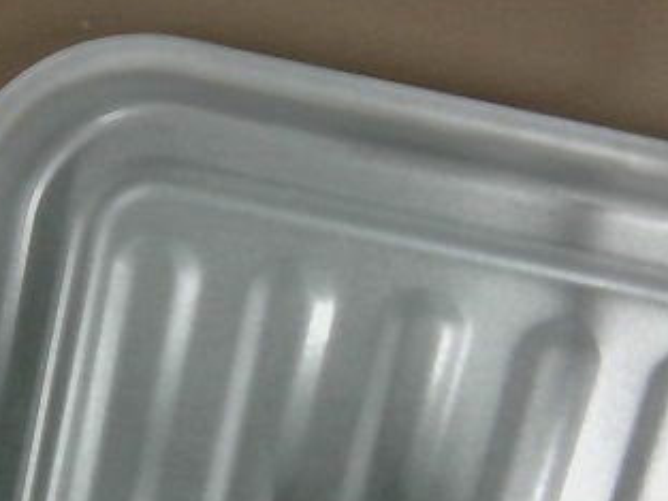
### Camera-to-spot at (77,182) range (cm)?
14.2 centimetres

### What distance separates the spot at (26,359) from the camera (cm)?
14.3 centimetres

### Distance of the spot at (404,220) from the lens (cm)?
14.6 centimetres

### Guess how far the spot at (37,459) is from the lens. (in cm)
14.5 centimetres

